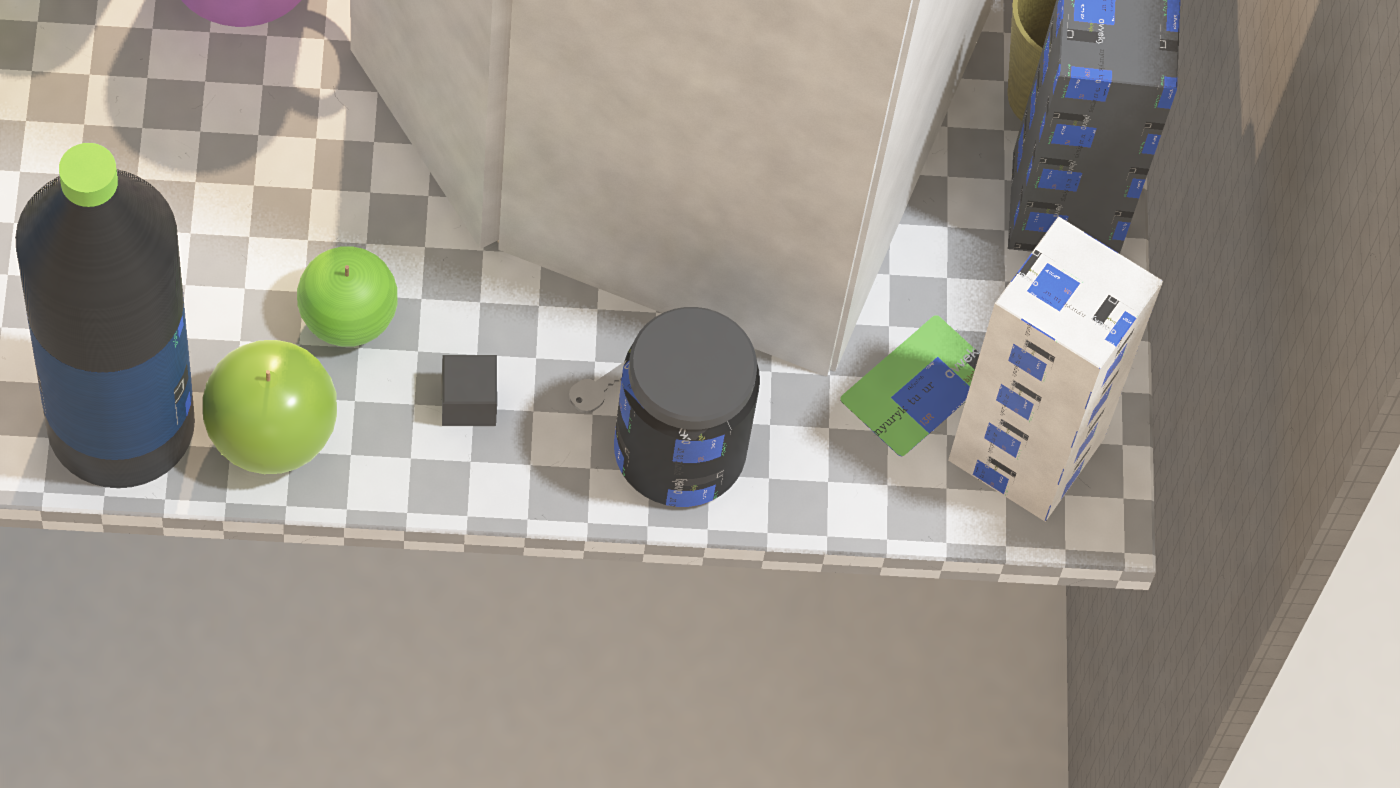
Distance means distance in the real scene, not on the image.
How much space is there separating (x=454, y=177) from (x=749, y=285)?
0.199m

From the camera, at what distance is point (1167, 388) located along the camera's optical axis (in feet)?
9.546

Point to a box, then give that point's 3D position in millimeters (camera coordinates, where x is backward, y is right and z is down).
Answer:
[1053,367], at (-2290, 199, -15)

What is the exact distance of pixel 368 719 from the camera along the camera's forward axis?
326.3 cm

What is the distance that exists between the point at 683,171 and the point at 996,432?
245 millimetres

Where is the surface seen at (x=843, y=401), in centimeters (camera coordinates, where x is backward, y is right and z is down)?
(-247.1, 8.7, 0.5)

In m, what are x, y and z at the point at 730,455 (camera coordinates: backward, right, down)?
(-2.384, 0.018, 0.036)

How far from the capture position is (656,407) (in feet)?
7.643

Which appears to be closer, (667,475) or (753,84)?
(753,84)

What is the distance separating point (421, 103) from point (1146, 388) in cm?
47.5

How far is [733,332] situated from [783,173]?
0.371 feet

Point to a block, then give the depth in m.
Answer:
[469,390], 2.421 m

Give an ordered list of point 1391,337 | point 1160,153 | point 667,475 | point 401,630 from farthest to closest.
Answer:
point 401,630, point 1160,153, point 667,475, point 1391,337

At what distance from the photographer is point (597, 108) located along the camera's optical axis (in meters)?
2.305

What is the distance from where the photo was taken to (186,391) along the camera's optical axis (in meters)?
2.370

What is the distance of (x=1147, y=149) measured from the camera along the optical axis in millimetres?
2402

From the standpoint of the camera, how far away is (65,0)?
8.387ft

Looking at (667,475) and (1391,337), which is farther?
(667,475)

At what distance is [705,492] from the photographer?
241.4 cm
